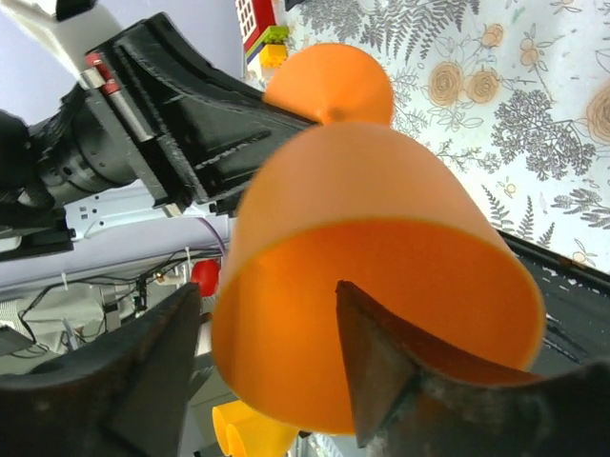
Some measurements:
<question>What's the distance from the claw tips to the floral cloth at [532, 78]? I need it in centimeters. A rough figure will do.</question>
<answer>The floral cloth sits 29 cm from the gripper's fingertips.</answer>
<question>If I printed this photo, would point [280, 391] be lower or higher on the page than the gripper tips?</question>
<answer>Point [280, 391] is lower in the photo.</answer>
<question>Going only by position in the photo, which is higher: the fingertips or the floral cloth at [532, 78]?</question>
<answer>The floral cloth at [532, 78] is higher in the photo.</answer>
